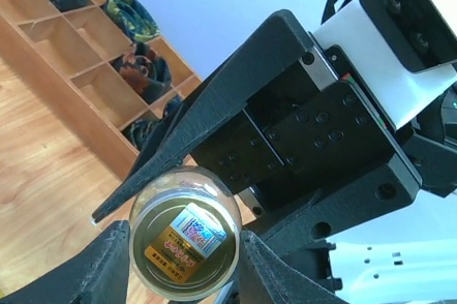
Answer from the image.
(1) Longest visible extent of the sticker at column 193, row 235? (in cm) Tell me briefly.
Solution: Maybe 2.6 centimetres.
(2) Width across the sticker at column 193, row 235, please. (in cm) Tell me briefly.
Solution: It measures about 1.8 centimetres.
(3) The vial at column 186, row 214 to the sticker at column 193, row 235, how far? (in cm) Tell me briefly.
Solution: ~0.8 centimetres
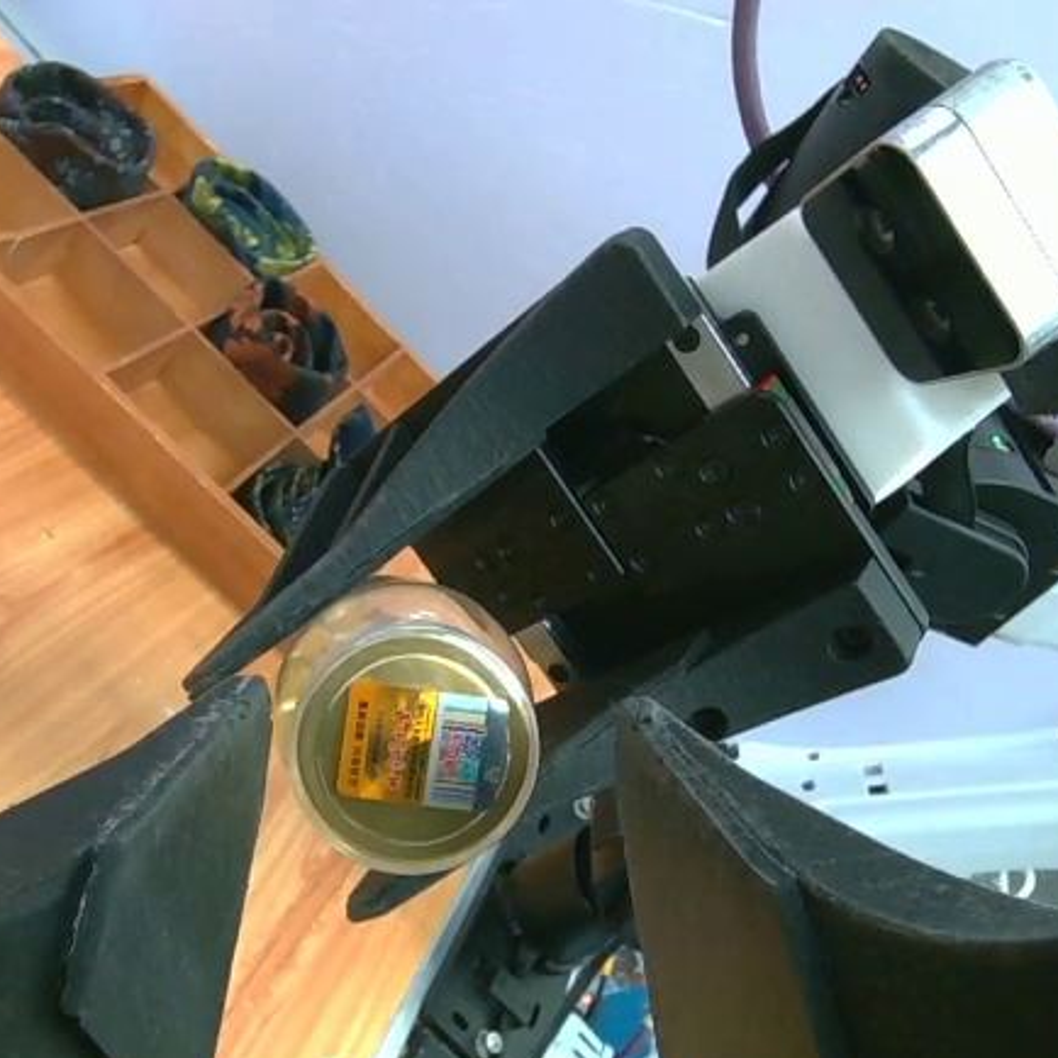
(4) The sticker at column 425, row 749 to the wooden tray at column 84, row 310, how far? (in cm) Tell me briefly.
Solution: ~48.4 centimetres
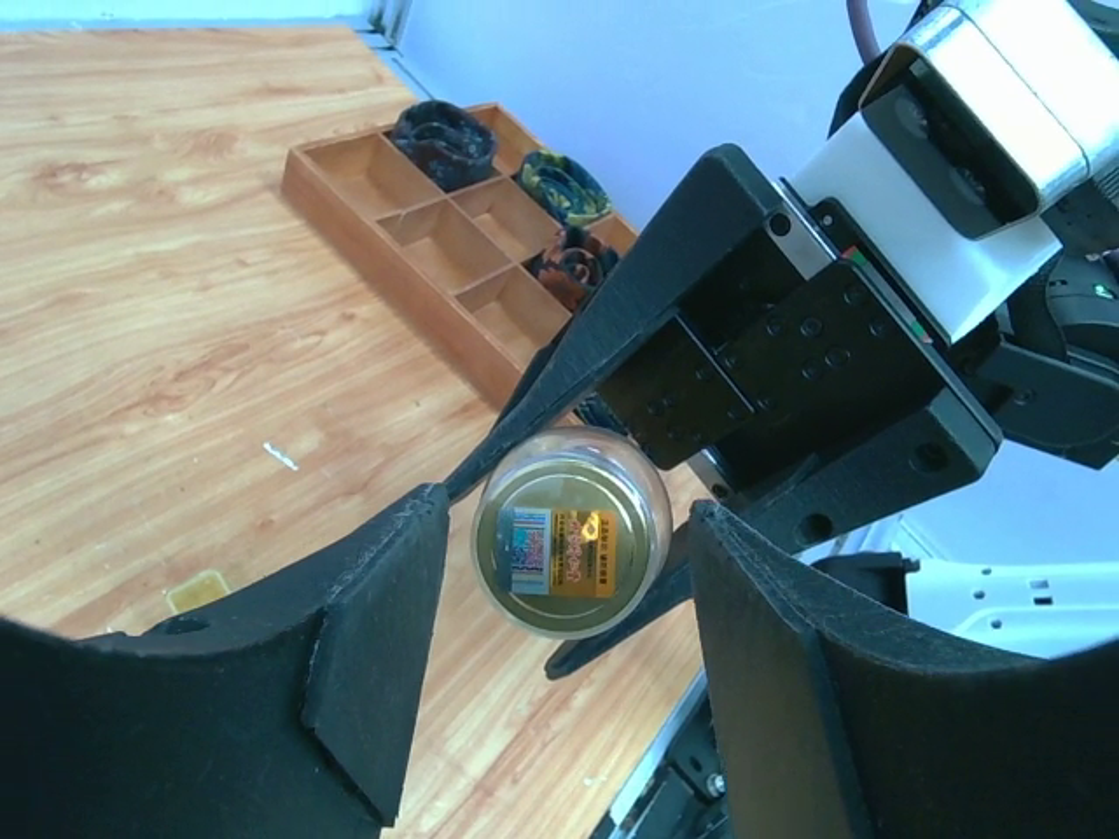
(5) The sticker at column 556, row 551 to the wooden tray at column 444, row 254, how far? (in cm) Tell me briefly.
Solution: ~49.3 centimetres
